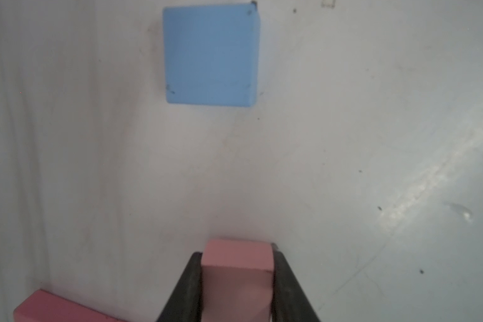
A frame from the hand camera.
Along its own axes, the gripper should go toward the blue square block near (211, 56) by 0.008 m left and 0.081 m up.
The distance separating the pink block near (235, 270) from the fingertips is 0.015 m.
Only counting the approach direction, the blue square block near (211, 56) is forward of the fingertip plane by 0.010 m.
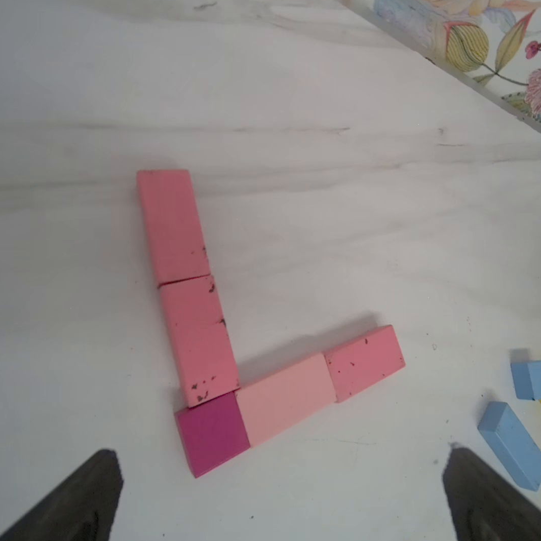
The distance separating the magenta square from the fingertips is 0.088 m.
